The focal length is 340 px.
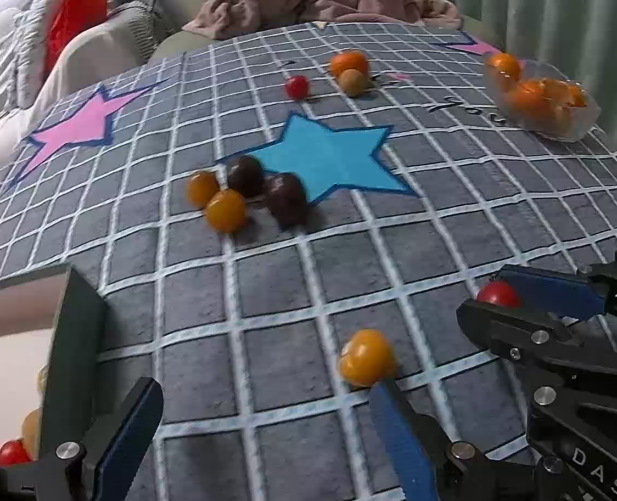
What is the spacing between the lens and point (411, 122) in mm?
254

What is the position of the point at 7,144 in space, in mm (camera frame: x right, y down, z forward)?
(-891, -371, 694)

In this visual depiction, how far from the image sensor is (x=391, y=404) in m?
0.094

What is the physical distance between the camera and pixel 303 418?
0.395 ft

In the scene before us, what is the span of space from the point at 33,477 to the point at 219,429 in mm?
79

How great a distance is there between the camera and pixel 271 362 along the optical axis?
136mm

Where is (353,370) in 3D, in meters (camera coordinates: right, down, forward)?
(0.017, 0.044, 0.119)

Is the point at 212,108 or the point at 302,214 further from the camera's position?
the point at 212,108

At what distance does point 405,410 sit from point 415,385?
0.041 metres

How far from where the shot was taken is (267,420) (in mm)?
120

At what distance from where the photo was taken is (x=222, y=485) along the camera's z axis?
0.103 m

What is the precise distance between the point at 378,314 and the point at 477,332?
4.6 centimetres

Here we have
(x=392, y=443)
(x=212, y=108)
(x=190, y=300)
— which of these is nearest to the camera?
(x=392, y=443)

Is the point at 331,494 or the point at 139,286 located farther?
the point at 139,286

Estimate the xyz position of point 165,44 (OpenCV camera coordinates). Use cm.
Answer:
(-35.3, -56.6, 72.4)

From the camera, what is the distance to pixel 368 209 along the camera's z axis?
19.0 centimetres

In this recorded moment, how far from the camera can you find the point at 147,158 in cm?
24.9

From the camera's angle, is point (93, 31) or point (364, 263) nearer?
point (364, 263)

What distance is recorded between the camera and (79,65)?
61.7 cm

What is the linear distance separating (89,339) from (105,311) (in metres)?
0.023

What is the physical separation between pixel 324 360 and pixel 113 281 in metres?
0.126

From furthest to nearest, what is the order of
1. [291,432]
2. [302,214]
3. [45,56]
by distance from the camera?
[45,56] → [302,214] → [291,432]

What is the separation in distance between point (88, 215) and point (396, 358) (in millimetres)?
226
